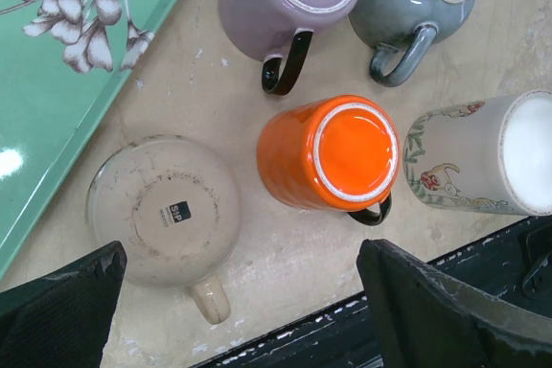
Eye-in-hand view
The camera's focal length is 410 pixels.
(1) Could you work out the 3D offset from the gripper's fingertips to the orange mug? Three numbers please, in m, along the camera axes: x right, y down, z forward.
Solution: (0.047, -0.051, 0.135)
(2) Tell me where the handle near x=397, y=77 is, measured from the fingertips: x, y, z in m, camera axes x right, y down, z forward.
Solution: (0.112, -0.111, 0.197)
